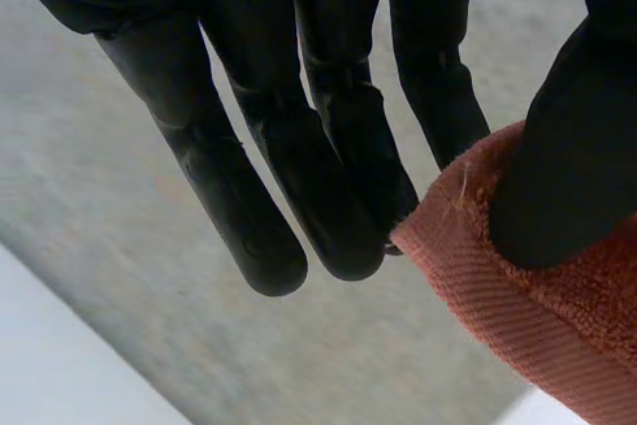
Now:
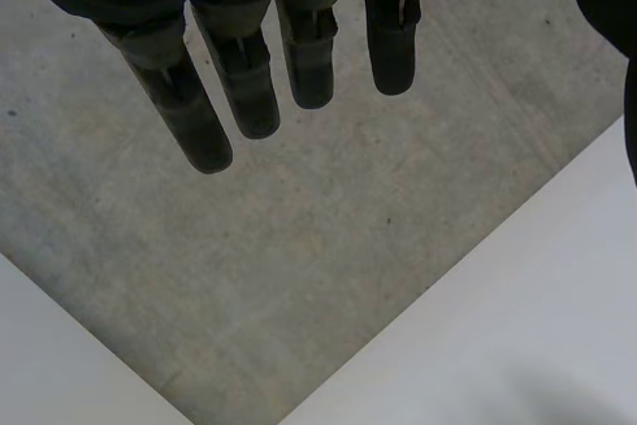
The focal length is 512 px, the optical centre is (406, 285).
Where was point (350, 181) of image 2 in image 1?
[438, 327]
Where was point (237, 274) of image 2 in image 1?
[349, 408]
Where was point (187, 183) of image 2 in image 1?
[310, 338]
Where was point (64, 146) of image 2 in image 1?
[216, 315]
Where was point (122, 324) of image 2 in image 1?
out of view
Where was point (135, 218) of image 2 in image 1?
[269, 368]
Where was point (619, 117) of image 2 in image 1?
out of view
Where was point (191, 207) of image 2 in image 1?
[313, 356]
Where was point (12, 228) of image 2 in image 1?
[175, 381]
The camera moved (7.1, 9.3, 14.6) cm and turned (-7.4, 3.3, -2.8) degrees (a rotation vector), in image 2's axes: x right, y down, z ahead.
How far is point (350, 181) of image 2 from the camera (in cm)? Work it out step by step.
In image 1: (438, 327)
Lens distortion: small
Corrected for the turn = (438, 327) rotated by (7.4, -3.3, 2.8) degrees = (408, 262)
Disparity in y = 262 - 181 = 81 px
Pixels from centre = 262 - 285 = -23 px
Depth = (focal length · move down - pixels from centre · move ahead) / disparity = (512 · 9.3 - (-23) · 14.6) / 81 = (4761.6 - (-335.8)) / 81 = 5097.4 / 81 = 62.9 cm
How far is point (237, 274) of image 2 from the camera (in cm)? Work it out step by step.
In image 1: (349, 408)
Lens distortion: small
Corrected for the turn = (349, 408) rotated by (7.4, -3.3, 2.8) degrees = (316, 337)
Disparity in x = 316 - 237 = 79 px
Pixels from centre = 316 - 406 = -90 px
Depth = (focal length · move right - pixels from centre · move ahead) / disparity = (512 · 7.1 - (-90) · 14.6) / 79 = (3635.2 - (-1314)) / 79 = 4949.2 / 79 = 62.6 cm
